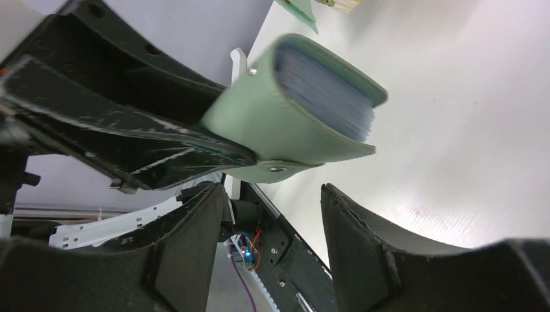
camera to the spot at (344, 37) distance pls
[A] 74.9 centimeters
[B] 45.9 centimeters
B
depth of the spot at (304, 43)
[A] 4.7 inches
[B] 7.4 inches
A
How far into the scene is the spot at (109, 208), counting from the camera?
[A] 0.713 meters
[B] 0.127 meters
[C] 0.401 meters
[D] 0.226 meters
A
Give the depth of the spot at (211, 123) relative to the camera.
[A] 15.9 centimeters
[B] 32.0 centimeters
A
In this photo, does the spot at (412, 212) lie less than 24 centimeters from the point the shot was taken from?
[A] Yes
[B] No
B
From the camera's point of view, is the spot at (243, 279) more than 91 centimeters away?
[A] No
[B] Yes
A
